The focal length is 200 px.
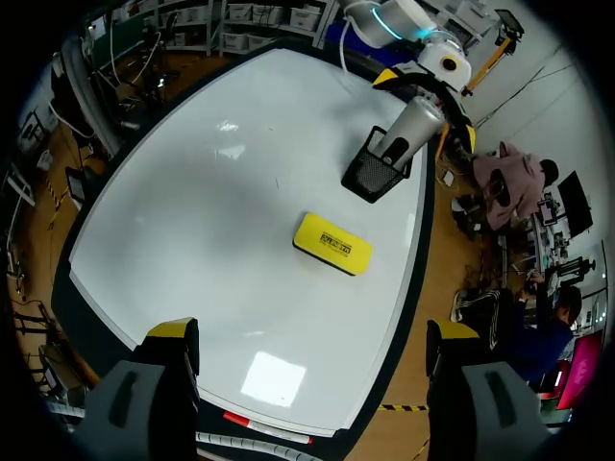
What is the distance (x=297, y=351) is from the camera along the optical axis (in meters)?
0.24

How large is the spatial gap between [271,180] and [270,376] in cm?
29.4

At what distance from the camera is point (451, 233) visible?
137.0cm

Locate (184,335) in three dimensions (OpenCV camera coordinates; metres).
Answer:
(-0.056, 0.044, 0.068)

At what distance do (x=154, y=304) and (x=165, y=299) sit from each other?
0.02 metres

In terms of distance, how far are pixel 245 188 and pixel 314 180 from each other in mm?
115

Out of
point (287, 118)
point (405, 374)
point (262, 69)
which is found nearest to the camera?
point (287, 118)

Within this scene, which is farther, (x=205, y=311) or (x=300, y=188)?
(x=300, y=188)

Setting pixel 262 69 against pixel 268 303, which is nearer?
pixel 268 303

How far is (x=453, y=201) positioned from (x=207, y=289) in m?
1.90

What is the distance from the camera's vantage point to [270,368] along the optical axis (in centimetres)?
22.6

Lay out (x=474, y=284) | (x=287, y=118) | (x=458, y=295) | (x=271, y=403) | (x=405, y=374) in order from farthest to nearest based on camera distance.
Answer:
1. (x=474, y=284)
2. (x=458, y=295)
3. (x=405, y=374)
4. (x=287, y=118)
5. (x=271, y=403)

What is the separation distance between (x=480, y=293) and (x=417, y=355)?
72.9cm

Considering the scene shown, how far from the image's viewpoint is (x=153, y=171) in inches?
10.28

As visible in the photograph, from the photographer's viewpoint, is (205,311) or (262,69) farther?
(262,69)

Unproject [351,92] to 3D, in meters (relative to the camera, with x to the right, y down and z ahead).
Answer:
(0.108, -0.398, 0.457)

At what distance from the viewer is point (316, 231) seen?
0.28 metres

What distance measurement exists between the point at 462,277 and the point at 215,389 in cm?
173.4

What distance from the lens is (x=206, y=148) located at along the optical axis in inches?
11.79

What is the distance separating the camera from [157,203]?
250 mm

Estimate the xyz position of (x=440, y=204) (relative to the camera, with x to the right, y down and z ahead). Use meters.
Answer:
(1.072, -0.261, 1.443)

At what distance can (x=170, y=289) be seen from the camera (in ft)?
0.73

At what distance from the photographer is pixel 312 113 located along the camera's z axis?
1.267 feet
